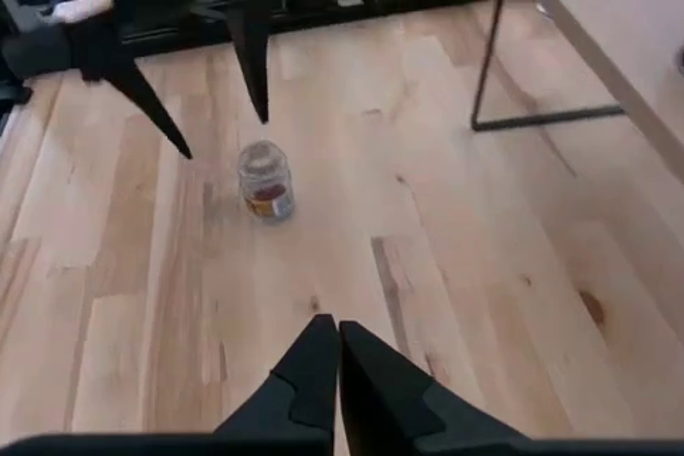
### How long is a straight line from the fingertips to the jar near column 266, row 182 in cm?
25.4

